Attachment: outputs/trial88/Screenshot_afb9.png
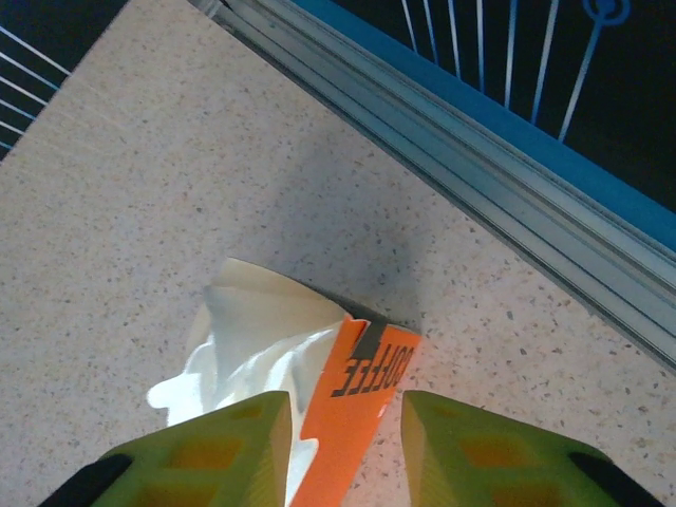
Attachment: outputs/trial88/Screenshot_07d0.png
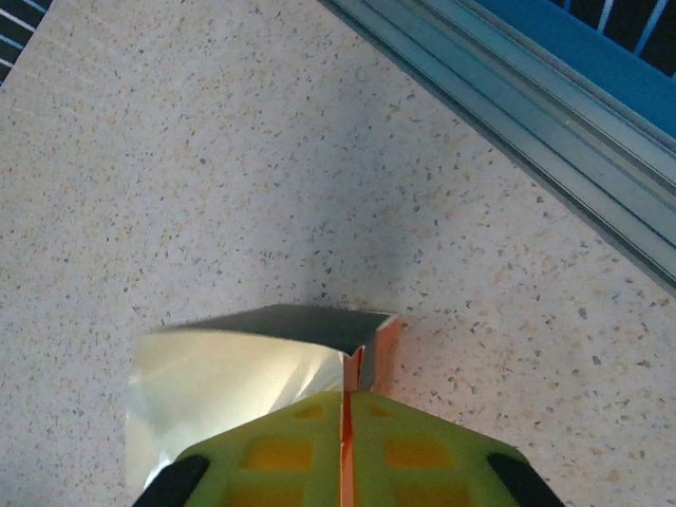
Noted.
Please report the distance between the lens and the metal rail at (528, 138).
~7.1 inches

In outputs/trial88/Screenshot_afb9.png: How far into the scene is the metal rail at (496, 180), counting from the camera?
~9.1 inches

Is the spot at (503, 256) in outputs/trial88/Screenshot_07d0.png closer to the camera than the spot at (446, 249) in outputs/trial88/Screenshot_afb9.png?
yes

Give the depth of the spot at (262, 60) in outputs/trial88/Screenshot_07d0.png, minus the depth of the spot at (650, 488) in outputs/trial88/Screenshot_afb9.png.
2.5 inches

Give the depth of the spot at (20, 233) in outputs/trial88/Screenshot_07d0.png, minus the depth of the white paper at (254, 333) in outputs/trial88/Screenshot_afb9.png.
7.5 inches

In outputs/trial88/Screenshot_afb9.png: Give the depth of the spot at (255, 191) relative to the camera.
~11.2 inches

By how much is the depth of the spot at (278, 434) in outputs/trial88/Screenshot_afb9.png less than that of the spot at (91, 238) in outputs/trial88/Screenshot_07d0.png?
8.3 inches

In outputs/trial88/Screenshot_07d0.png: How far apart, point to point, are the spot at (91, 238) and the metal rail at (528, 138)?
~11.1 inches

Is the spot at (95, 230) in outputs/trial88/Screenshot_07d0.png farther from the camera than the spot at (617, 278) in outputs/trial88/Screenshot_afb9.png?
yes

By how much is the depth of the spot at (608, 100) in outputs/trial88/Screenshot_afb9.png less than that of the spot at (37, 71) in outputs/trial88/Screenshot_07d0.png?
6.4 inches

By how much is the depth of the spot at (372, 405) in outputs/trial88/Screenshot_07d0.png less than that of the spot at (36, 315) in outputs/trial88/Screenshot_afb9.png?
10.0 inches

